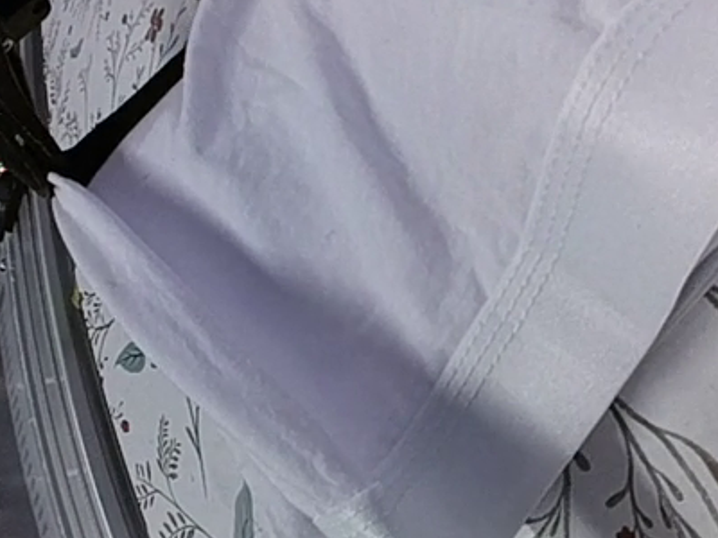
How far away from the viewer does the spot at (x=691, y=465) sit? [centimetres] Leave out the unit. 9.5
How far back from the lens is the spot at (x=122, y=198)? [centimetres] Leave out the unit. 17.6
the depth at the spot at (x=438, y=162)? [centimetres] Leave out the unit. 13.0
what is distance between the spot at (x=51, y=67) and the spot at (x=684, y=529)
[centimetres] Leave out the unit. 48.7
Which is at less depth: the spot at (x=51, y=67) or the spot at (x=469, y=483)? spot at (x=469, y=483)
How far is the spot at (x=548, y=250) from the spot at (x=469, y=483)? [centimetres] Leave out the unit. 4.8
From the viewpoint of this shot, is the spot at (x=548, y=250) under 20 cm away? Yes
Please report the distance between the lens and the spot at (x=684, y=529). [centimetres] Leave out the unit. 9.4
